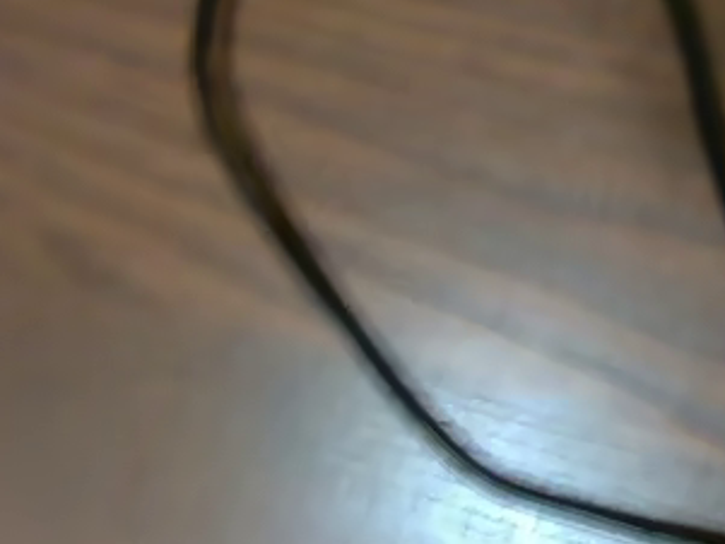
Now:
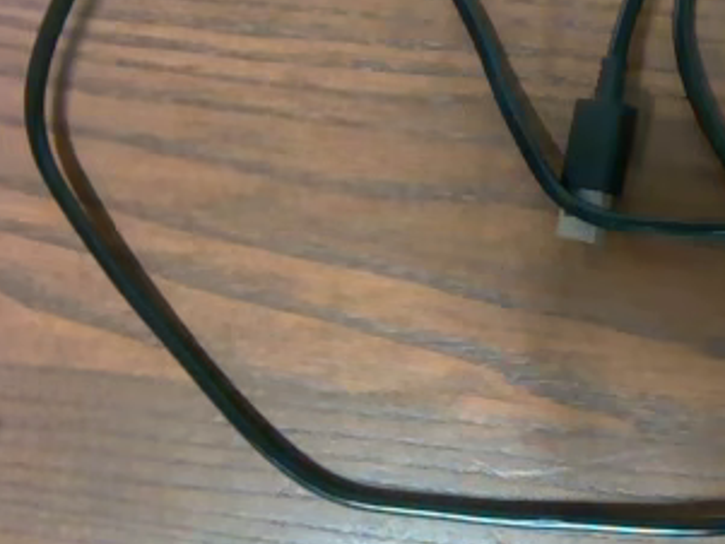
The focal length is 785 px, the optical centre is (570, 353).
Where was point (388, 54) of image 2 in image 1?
[579, 44]
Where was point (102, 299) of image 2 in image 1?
[271, 271]
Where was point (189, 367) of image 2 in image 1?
[357, 350]
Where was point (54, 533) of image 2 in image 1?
[239, 472]
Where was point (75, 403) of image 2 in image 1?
[253, 364]
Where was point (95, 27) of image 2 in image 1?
out of view
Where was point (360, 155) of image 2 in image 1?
[537, 159]
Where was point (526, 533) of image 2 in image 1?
out of view
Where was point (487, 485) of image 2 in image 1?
[632, 504]
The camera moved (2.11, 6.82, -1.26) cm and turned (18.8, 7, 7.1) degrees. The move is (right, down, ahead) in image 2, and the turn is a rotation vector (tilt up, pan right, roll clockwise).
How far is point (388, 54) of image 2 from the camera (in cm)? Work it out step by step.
Match in image 1: (579, 44)
Lens distortion: small
Corrected for the turn = (579, 44) rotated by (-18.8, -7, -7.1) degrees = (464, 321)
Disparity in y = 321 − 54 = 267 px
Pixels from centre = 321 − 353 = -32 px
Depth = (focal length × move down − pixels from centre × move ahead) ÷ disparity = (785 × 6.82 − (-32) × (-1.26)) ÷ 267 = (5353.7 − 40.32) ÷ 267 = 5313.38 ÷ 267 = 19.9 cm
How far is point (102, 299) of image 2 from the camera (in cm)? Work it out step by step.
Match in image 1: (271, 271)
Lens distortion: small
Corrected for the turn = (271, 271) rotated by (-18.8, -7, -7.1) degrees = (152, 582)
Disparity in y = 582 − 299 = 283 px
Pixels from centre = 582 − 353 = 229 px
Depth = (focal length × move down − pixels from centre × move ahead) ÷ disparity = (785 × 6.82 − 229 × (-1.26)) ÷ 283 = (5353.7 − (-288.54)) ÷ 283 = 5642.24 ÷ 283 = 19.9 cm
